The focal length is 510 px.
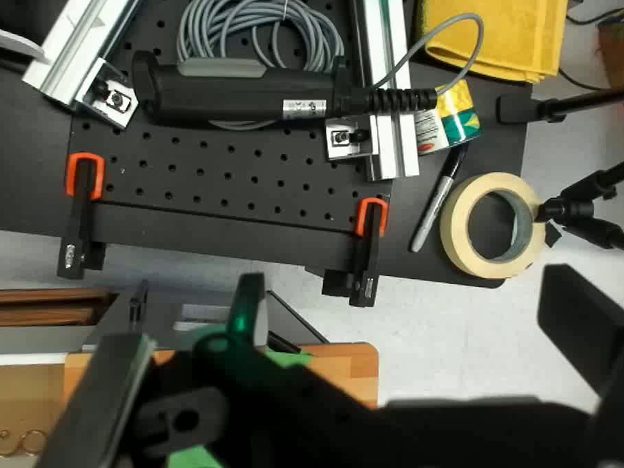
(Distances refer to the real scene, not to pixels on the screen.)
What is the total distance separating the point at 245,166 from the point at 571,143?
3.615 ft

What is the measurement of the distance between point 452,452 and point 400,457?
0.034 ft

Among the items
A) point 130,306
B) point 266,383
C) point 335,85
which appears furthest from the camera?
point 130,306

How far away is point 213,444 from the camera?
0.113m

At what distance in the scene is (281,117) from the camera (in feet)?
1.465

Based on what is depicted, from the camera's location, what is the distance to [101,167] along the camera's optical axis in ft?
1.479

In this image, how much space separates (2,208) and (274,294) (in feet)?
2.480

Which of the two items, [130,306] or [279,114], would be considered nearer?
[279,114]

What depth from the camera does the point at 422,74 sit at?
50.9 centimetres

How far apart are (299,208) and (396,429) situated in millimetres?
417

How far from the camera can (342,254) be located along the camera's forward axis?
50.5 cm

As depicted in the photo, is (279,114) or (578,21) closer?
(279,114)

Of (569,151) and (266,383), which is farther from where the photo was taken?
(569,151)

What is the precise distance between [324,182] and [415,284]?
2.645 feet

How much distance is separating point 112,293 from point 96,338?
40.2 centimetres

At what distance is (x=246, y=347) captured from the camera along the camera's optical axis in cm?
11.3

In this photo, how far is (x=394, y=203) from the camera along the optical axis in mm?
516

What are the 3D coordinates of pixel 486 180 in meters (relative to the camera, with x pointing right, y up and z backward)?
(0.178, 0.055, -0.514)

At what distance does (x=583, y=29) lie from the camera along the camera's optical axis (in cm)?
124.8

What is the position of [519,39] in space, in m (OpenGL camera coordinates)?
(0.210, 0.197, -0.507)

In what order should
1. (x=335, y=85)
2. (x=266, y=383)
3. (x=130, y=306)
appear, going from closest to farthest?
(x=266, y=383) → (x=335, y=85) → (x=130, y=306)

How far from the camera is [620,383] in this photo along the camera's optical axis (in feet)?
0.294

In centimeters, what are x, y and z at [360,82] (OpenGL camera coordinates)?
(4.7, 14.6, -48.5)
